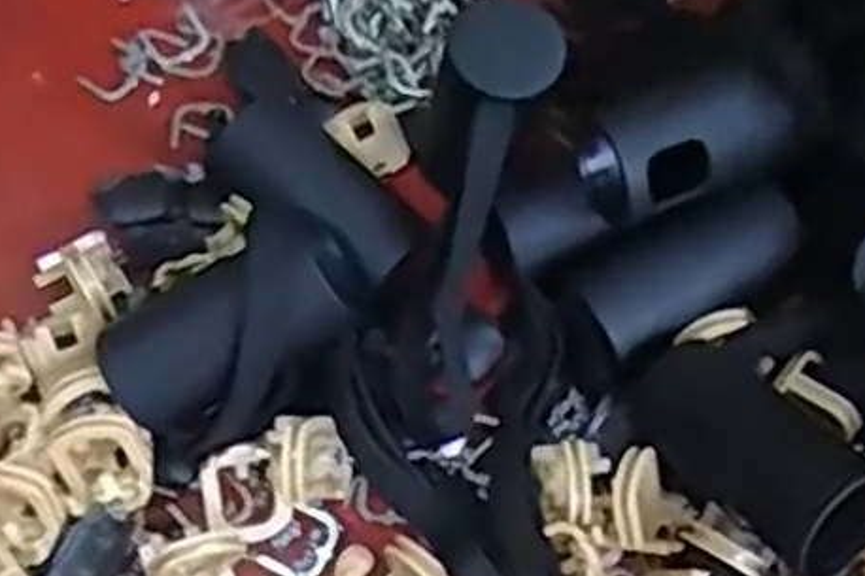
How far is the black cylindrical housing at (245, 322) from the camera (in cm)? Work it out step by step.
Edges: (128, 413), (340, 247)
Physical span ~ 6.7 cm
Span in pixels = sqrt((340 - 128)**2 + (413 - 247)**2) = 269 px
Focal length ~ 1220 px
Depth = focal length * physical span / span in pixels = 1220 * 6.7 / 269 = 30.4 cm
